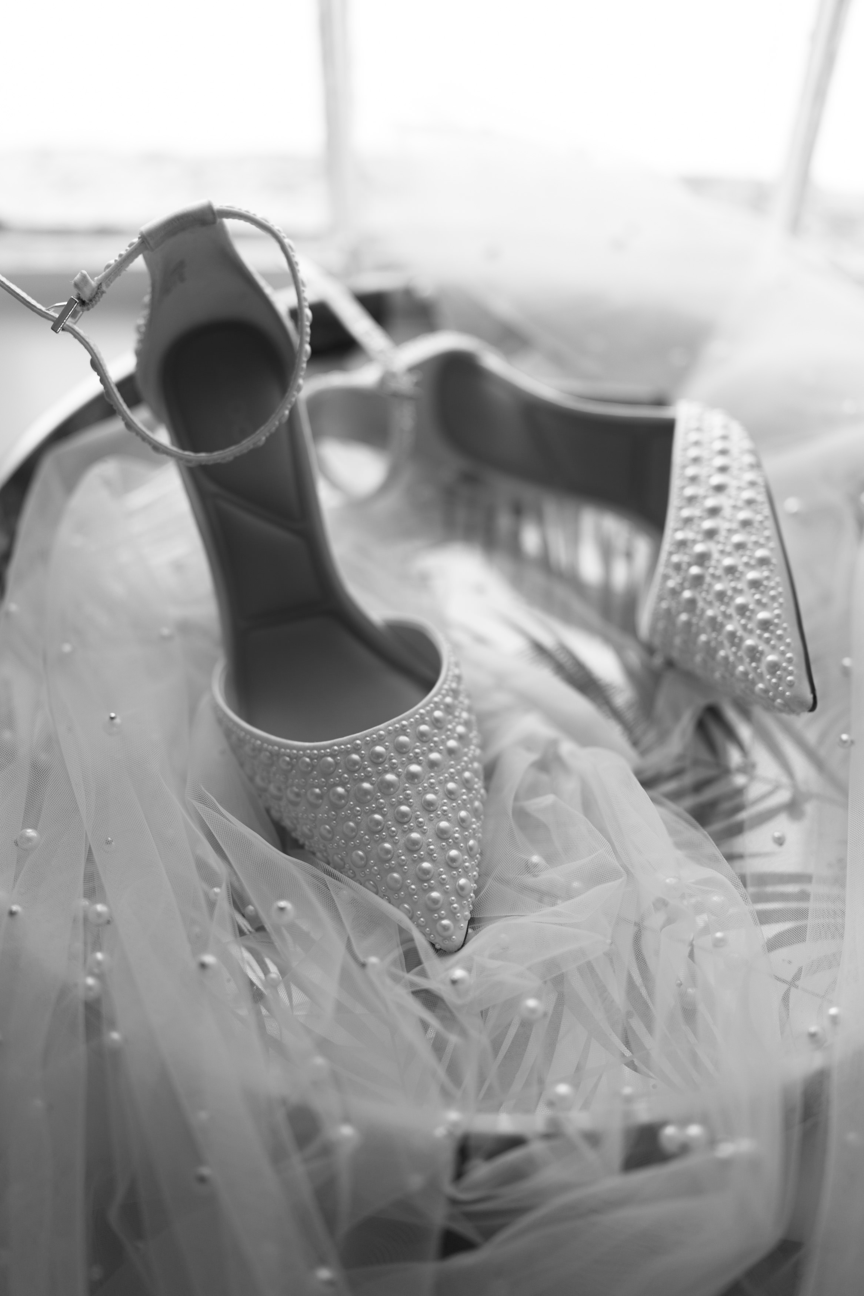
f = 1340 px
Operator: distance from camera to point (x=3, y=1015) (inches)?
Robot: roughly 13.5 in
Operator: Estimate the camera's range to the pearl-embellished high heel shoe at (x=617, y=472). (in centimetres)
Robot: roughly 47.9 cm
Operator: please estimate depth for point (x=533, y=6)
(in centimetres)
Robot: roughly 53.7 cm
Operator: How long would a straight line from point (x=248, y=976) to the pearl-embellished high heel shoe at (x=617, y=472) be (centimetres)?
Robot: roughly 22.7 cm
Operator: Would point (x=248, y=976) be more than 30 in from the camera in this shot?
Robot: no
